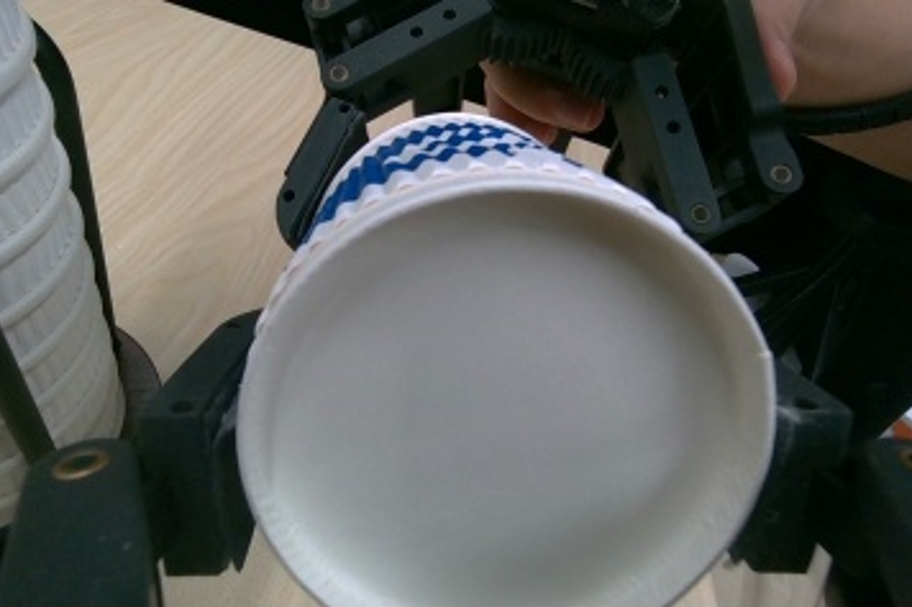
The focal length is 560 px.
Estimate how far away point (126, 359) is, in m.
0.202
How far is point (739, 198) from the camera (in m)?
0.133
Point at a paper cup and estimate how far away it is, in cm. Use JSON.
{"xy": [508, 395], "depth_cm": 7.2}
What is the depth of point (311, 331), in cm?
6.8
